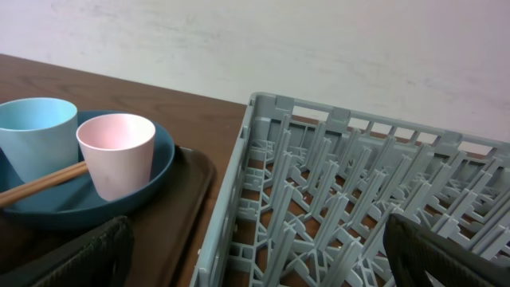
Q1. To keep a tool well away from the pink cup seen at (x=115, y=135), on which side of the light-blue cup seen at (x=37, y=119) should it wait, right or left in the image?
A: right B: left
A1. B: left

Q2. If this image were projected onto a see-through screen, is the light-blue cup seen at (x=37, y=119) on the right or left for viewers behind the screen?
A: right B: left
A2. A: right

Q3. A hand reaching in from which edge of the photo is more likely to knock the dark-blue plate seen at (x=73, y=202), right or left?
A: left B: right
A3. A: left

